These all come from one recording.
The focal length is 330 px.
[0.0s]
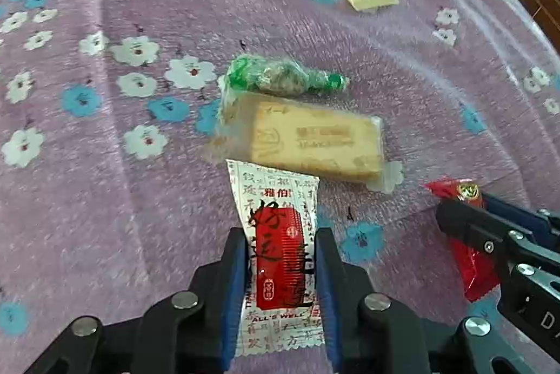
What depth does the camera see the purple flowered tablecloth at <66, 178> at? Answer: 0.134 m
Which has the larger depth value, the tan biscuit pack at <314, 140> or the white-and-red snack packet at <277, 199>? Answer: The tan biscuit pack
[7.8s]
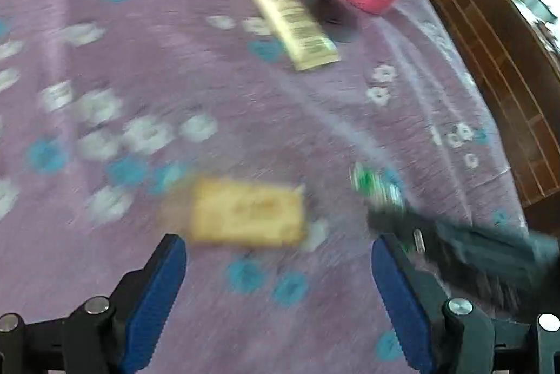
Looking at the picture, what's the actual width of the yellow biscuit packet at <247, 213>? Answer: 0.037 m
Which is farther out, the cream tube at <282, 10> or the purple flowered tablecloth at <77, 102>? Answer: The cream tube
